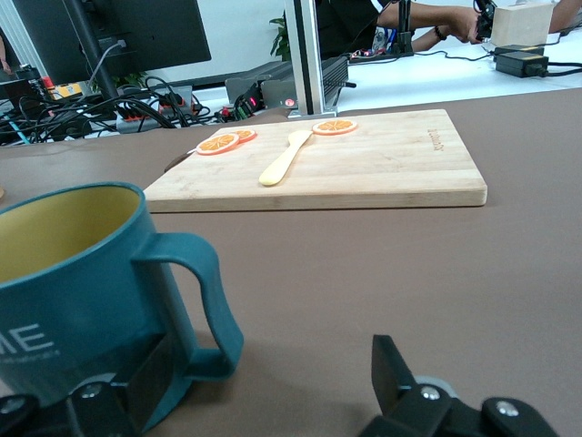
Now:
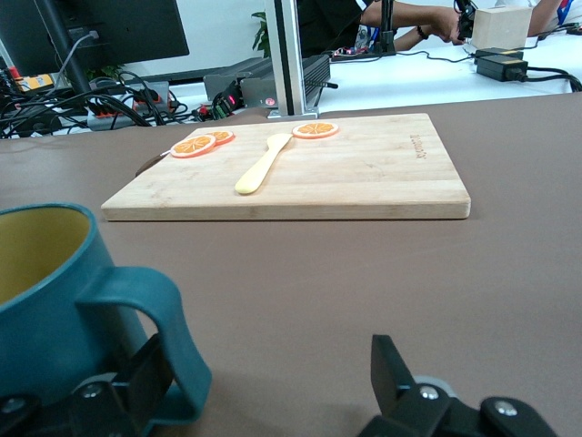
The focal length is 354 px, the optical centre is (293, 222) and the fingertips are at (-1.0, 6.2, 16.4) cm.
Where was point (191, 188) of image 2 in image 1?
[217, 182]
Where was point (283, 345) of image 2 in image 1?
[307, 318]
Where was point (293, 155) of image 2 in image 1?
[313, 150]
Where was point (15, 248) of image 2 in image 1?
[70, 223]
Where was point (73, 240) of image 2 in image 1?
[123, 213]
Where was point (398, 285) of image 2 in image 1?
[415, 266]
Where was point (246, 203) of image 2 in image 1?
[270, 194]
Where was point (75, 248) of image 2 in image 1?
[127, 217]
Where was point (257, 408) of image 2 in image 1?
[285, 371]
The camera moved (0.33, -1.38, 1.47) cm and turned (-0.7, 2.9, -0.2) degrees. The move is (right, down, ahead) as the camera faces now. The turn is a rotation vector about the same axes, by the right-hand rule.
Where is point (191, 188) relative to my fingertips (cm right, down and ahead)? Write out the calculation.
Same point in image 1: (217, 182)
Lens distortion: small, but the shift is too small to rely on once the turn is undone
Estimated depth ≈ 34.4 cm
Right of the camera = (x − centre x) × depth ÷ focal length = (191 − 293) × 34.4 ÷ 354 = -9.9 cm
Down from the camera = (y − centre y) × depth ÷ focal length = (188 − 222) × 34.4 ÷ 354 = -3.3 cm
From the fingertips = (right, down, depth) − fingertips = (-9.9, -3.3, 34.4) − (-1.0, 6.2, 16.4) = (-8.9, -9.5, 18.0) cm
Would closing now pinch that exact spot? no
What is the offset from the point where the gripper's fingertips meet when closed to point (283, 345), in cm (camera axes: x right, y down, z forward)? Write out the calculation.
Same point in image 1: (307, 318)
Lens distortion: small
Without the rotation = (307, 318) rotated by (0.7, -2.9, 0.2) degrees = (289, 313)
Shift in y = 313 − 345 = -32 px
Pixels from centre = 313 − 222 = 91 px
Depth = (focal length × move down − pixels from centre × move ahead) ÷ shift = (354 × (-1.38) − 91 × 1.47) ÷ (-32) = (-488.52 − 133.77) ÷ (-32) = -622.29 ÷ (-32) = 19.4 cm
Right of the camera = (x − centre x) × depth ÷ focal length = (283 − 293) × 19.4 ÷ 354 = -0.5 cm
Down from the camera = (y − centre y) × depth ÷ focal length = (345 − 222) × 19.4 ÷ 354 = 6.7 cm
From the fingertips = (right, down, depth) − fingertips = (-0.5, 6.7, 19.4) − (-1.0, 6.2, 16.4) = (0.5, 0.5, 3.0) cm
Would closing now pinch that exact spot? no
